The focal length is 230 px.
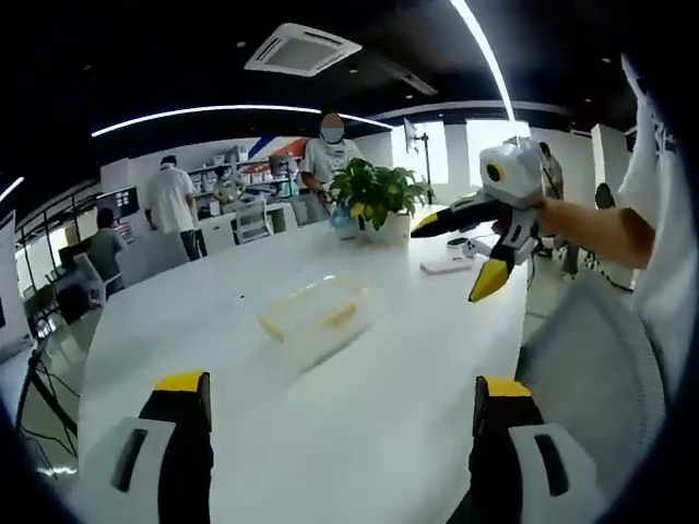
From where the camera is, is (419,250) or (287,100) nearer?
(419,250)

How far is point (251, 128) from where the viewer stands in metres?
4.937

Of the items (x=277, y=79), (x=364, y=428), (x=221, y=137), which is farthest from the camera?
(x=221, y=137)

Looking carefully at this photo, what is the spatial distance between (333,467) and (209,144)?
668.8cm

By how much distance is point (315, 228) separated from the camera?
1.258 metres

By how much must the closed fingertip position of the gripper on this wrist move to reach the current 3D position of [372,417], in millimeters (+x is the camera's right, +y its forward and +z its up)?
(35, 103, -121)

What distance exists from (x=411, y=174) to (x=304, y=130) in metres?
6.275

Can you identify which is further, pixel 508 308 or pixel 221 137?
pixel 221 137

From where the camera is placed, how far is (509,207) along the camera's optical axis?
22.2 cm

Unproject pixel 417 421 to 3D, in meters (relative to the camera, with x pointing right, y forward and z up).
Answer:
(0.083, 0.213, -0.173)

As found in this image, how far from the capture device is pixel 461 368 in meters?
0.277

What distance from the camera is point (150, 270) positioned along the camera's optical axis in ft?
3.132

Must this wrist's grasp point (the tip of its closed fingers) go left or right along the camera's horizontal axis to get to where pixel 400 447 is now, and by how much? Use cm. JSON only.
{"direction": "right", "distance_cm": 6.1}

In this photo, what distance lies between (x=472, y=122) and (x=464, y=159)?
3.219ft

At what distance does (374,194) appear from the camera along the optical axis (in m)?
0.790

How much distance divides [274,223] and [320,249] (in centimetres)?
286.0

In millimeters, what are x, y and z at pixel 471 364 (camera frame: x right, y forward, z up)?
(184, 281, -137)

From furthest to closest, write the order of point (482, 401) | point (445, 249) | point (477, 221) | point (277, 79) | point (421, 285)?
point (277, 79), point (445, 249), point (421, 285), point (477, 221), point (482, 401)

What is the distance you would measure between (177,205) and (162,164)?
0.572 metres

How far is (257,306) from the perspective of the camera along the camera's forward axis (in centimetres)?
50.2

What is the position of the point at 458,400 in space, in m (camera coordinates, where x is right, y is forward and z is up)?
(0.141, 0.230, -0.162)

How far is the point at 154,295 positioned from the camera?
1.954 ft

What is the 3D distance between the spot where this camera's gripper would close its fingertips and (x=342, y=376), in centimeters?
19.6

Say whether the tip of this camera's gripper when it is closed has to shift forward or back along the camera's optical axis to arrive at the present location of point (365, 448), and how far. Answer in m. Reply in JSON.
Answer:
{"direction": "forward", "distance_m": 0.066}

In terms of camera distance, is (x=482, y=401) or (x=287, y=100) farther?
(x=287, y=100)

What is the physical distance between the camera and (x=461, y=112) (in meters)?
3.929

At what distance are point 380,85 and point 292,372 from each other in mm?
5497
